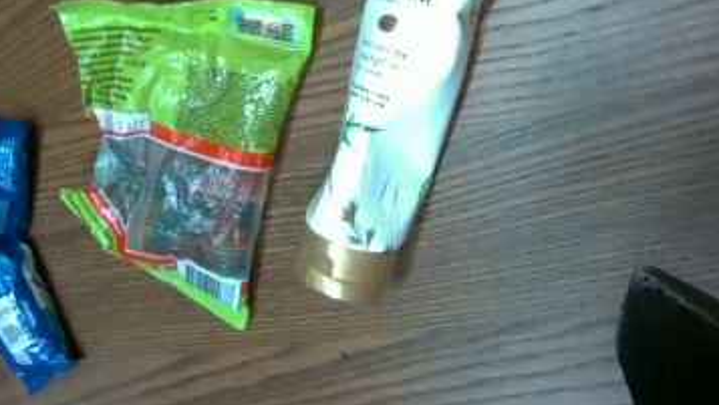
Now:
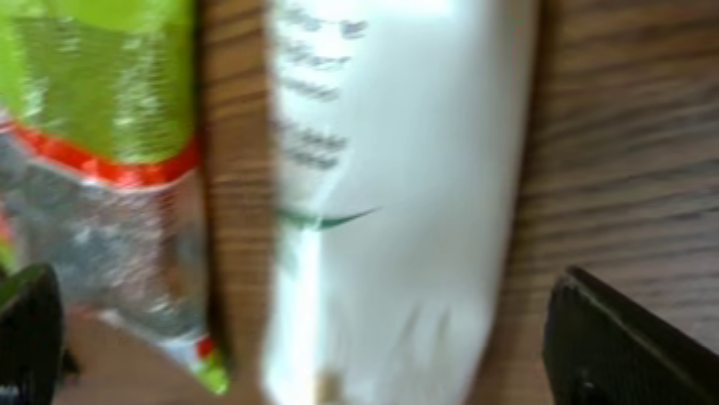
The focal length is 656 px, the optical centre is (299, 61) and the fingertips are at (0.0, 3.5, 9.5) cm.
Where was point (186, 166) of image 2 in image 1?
[270, 162]
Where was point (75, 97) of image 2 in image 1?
[219, 111]
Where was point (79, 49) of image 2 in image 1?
[229, 85]
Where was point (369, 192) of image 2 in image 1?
[393, 121]
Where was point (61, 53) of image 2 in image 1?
[216, 86]
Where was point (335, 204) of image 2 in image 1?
[378, 123]
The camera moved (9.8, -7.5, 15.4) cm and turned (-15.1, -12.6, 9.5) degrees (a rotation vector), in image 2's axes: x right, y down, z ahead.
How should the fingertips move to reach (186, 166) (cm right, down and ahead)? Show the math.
Match in image 1: (270, 162)
Lens distortion: small
Without the rotation = (270, 162) rotated by (15.1, 12.6, -9.5) degrees = (418, -20)
Disparity in x = 418 − 186 = 232 px
Pixels from centre = 418 − 299 = 119 px
Depth = (focal length × move right − pixels from centre × move ahead) ÷ disparity = (656 × 9.8 − 119 × 15.4) ÷ 232 = (6428.8 − 1832.6) ÷ 232 = 4596.2 ÷ 232 = 19.8 cm
Right of the camera = (x − centre x) × depth ÷ focal length = (186 − 299) × 19.8 ÷ 656 = -3.4 cm
Down from the camera = (y − centre y) × depth ÷ focal length = (166 − 61) × 19.8 ÷ 656 = 3.2 cm
From the fingertips = (right, down, depth) − fingertips = (-3.4, 3.2, 19.8) − (0.0, 3.5, 9.5) = (-3.4, -0.3, 10.3) cm
Between the fingers? no
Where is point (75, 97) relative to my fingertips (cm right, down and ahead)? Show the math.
Match in image 1: (219, 111)
Lens distortion: small
Without the rotation = (219, 111) rotated by (15.1, 12.6, -9.5) degrees = (359, -63)
Disparity in x = 359 − 75 = 284 px
Pixels from centre = 359 − 299 = 60 px
Depth = (focal length × move right − pixels from centre × move ahead) ÷ disparity = (656 × 9.8 − 60 × 15.4) ÷ 284 = (6428.8 − 924) ÷ 284 = 5504.8 ÷ 284 = 19.4 cm
Right of the camera = (x − centre x) × depth ÷ focal length = (75 − 299) × 19.4 ÷ 656 = -6.6 cm
Down from the camera = (y − centre y) × depth ÷ focal length = (97 − 61) × 19.4 ÷ 656 = 1.1 cm
From the fingertips = (right, down, depth) − fingertips = (-6.6, 1.1, 19.4) − (0.0, 3.5, 9.5) = (-6.6, -2.4, 9.9) cm
Between the fingers? no
